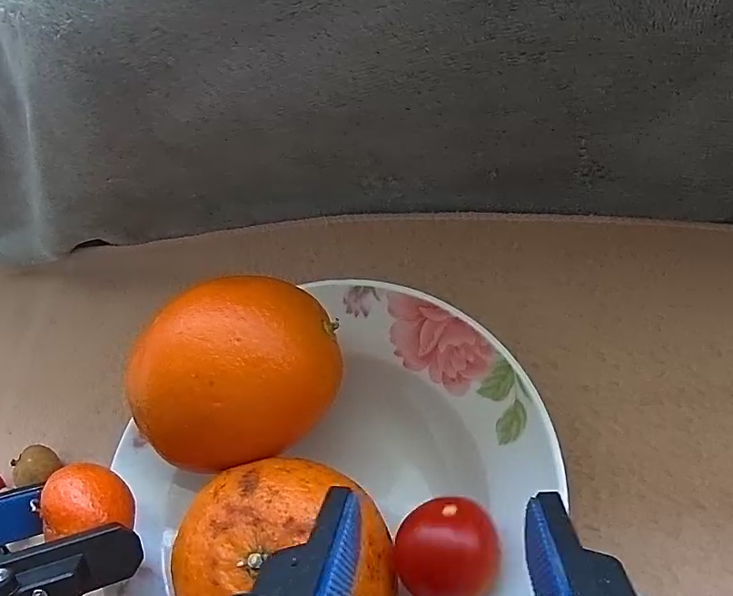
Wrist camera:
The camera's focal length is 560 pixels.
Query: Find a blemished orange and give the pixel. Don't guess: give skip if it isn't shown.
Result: (253, 527)
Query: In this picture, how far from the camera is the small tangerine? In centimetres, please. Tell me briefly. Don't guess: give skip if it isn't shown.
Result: Roughly 15.3 centimetres from the viewpoint.
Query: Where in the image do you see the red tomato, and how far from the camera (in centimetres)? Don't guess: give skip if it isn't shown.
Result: (446, 551), 13.3 centimetres
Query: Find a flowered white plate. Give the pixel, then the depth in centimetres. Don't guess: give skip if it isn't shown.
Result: (426, 427), 18.6 centimetres
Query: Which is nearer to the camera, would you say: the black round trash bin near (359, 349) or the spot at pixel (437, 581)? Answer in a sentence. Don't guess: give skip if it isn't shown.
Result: skip
